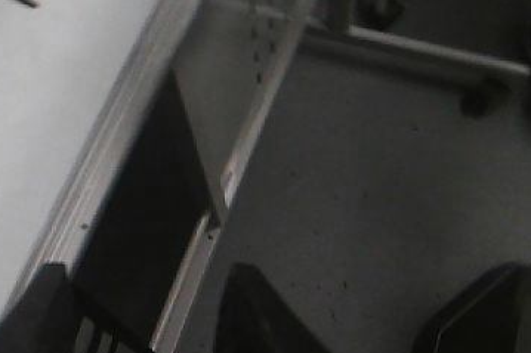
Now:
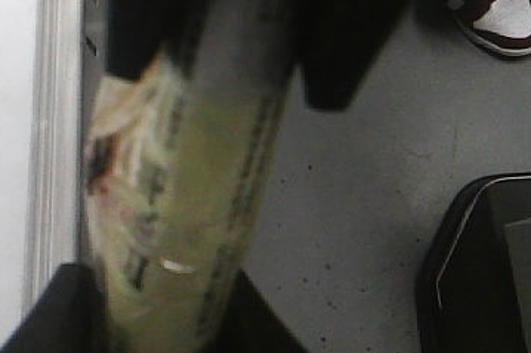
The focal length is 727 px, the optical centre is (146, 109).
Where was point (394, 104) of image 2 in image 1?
[468, 171]
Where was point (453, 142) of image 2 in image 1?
[509, 227]
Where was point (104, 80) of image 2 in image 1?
moved
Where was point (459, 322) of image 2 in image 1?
out of view
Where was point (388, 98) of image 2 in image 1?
[465, 164]
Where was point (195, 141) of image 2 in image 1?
moved
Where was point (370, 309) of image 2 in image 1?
[367, 336]
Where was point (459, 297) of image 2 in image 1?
[455, 351]
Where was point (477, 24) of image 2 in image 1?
out of view
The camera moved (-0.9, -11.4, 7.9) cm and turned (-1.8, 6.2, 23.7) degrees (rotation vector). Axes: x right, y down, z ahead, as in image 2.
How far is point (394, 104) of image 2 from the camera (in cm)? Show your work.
In image 1: (468, 171)
Lens distortion: small
With the camera's turn undone = (468, 171) rotated by (1.8, -6.2, -23.7) degrees = (373, 33)
Parallax in y = 33 − 104 = -71 px
Pixels from centre = 33 − 109 = -76 px
Depth = (focal length × move down − pixels from centre × move ahead) / parallax = (727 × (-11.4) − (-76) × 7.9) / (-71) = (-8287.8 − (-600.4)) / (-71) = -7687.4 / (-71) = 108.3 cm
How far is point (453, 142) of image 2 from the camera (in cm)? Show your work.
In image 1: (509, 227)
Lens distortion: small
With the camera's turn undone = (509, 227) rotated by (1.8, -6.2, -23.7) degrees = (428, 67)
Parallax in y = 67 − 142 = -75 px
Pixels from centre = 67 − 109 = -42 px
Depth = (focal length × move down − pixels from centre × move ahead) / parallax = (727 × (-11.4) − (-42) × 7.9) / (-75) = (-8287.8 − (-331.8)) / (-75) = -7956 / (-75) = 106.1 cm
